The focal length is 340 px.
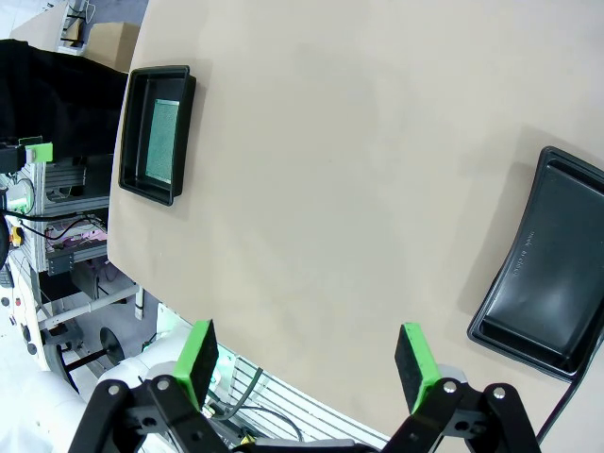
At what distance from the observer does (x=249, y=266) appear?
1.386ft

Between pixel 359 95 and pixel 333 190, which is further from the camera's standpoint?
pixel 333 190

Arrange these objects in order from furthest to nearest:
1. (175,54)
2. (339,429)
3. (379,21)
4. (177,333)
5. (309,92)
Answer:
1. (177,333)
2. (339,429)
3. (175,54)
4. (309,92)
5. (379,21)

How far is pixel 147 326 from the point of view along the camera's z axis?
2035mm

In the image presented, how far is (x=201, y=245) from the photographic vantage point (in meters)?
0.46

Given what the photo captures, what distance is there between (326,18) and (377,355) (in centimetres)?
38.4

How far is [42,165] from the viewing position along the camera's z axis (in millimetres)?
1102

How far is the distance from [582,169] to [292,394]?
1.963ft

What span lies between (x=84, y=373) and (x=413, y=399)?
11.749 ft

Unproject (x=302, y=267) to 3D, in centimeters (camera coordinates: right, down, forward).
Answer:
(-0.1, 3.7, 38.8)

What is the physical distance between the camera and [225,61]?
0.39 metres

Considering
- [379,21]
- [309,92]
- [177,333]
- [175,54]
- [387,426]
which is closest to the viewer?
[379,21]

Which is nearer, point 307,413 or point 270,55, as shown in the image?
point 270,55

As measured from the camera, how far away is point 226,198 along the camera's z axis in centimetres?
42.1

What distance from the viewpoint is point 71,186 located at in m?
1.78

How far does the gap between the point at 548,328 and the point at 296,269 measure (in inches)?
11.39

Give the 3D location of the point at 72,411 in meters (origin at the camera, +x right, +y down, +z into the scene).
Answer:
(-0.390, 0.299, 0.418)

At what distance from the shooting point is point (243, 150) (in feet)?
1.30

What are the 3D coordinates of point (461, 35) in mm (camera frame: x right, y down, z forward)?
(154, -193, 261)

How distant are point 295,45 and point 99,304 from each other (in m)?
1.91

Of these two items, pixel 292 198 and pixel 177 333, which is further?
pixel 177 333

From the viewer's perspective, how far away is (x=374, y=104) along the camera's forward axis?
31.7 cm

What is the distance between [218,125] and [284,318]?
0.26 m
